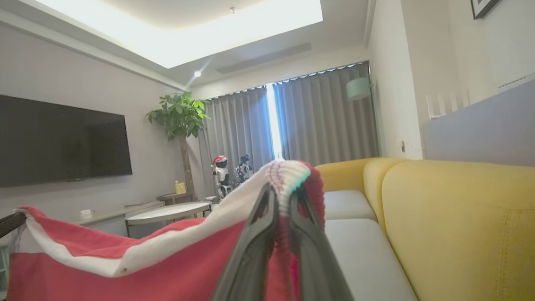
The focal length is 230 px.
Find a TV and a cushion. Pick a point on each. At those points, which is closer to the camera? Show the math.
TV: pixel (52, 142), depth ≈ 199.0 cm
Cushion: pixel (374, 275), depth ≈ 76.2 cm
Depths: 76.2 < 199.0
Closer to the camera: cushion
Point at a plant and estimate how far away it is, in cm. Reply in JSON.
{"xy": [180, 115], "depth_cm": 329.2}
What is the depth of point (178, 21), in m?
2.393
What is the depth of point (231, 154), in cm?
413.0
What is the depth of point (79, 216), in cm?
217.6
